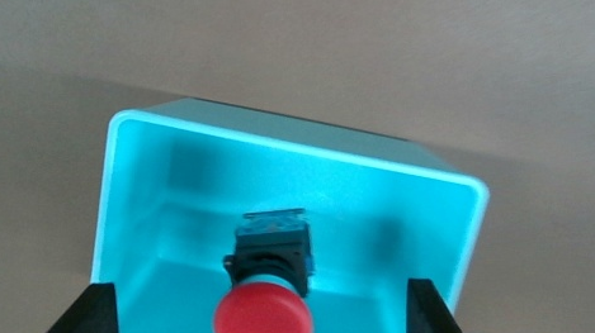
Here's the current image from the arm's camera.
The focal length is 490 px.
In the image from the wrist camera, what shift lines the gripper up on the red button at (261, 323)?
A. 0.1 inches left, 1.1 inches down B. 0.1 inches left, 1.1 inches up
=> A
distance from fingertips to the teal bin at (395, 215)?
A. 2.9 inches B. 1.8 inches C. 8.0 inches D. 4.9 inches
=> D
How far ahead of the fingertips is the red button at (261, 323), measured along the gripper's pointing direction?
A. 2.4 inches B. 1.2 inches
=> B
